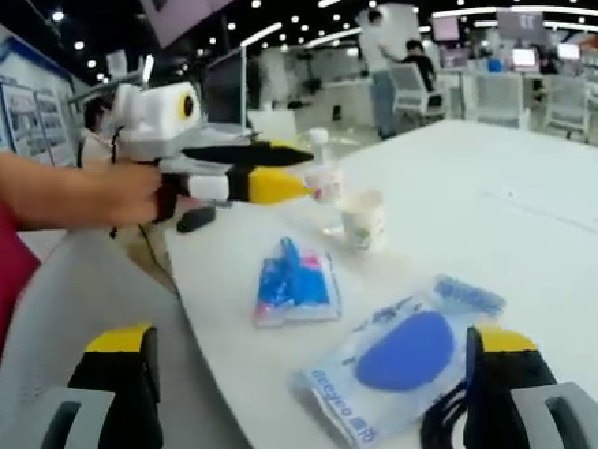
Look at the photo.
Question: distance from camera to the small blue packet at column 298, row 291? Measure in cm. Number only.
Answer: 33.9

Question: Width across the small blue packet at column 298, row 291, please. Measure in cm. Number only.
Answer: 10.4

